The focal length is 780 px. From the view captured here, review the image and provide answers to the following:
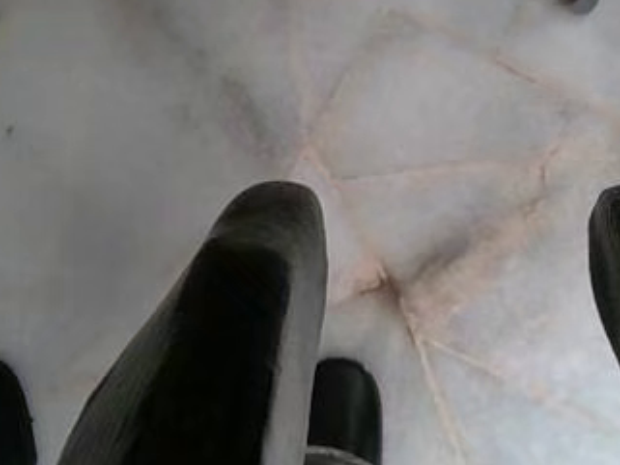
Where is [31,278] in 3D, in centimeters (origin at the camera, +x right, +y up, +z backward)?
(-24.2, -3.9, -69.6)

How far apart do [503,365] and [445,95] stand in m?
0.233

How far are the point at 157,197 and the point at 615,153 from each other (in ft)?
1.305

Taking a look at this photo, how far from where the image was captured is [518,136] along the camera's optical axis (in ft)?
2.165

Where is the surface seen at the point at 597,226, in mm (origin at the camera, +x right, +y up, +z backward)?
(38, 1, -101)

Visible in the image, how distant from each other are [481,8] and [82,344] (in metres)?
0.456

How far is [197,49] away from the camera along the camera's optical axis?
702 millimetres

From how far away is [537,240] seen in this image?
648mm

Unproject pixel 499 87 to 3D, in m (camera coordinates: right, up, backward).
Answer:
(0.166, 0.126, -0.667)

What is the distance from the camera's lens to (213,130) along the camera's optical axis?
69.2 cm

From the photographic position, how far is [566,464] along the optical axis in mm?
626

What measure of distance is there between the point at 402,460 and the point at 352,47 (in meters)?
0.352

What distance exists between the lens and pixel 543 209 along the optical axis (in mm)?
651

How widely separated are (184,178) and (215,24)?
0.476ft

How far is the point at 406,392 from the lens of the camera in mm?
646

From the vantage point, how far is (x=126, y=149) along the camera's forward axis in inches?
27.55

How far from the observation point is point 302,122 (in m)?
0.683

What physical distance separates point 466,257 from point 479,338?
6.7 cm
